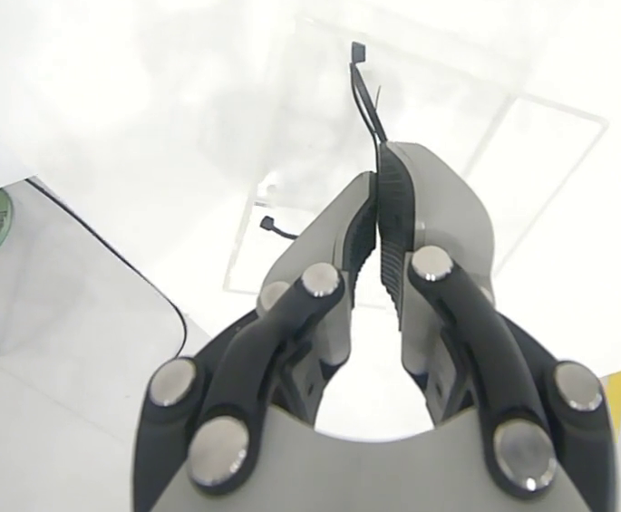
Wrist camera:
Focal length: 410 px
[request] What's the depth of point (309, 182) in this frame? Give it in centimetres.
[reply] 16.8
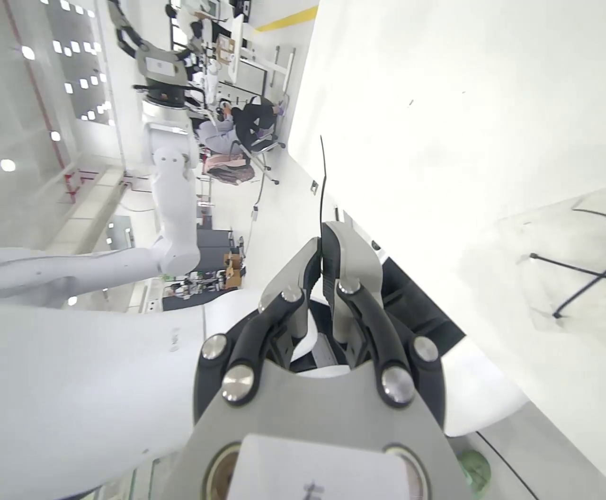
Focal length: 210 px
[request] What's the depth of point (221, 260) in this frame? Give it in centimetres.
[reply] 454.6
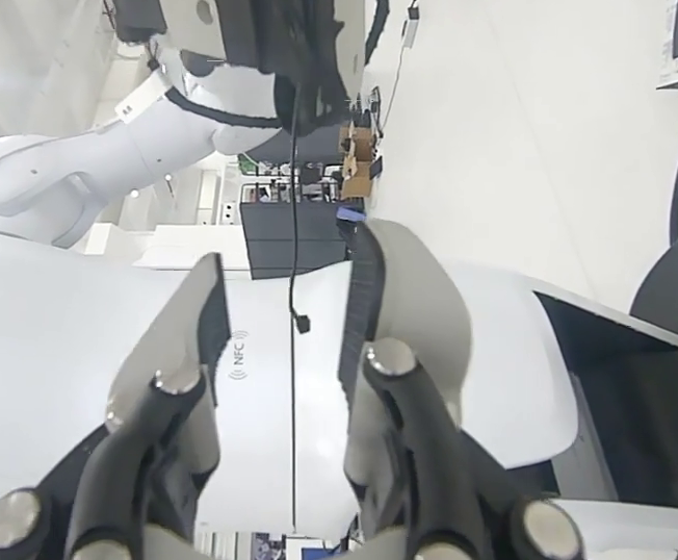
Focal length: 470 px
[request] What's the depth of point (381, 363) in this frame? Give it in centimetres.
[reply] 8.8
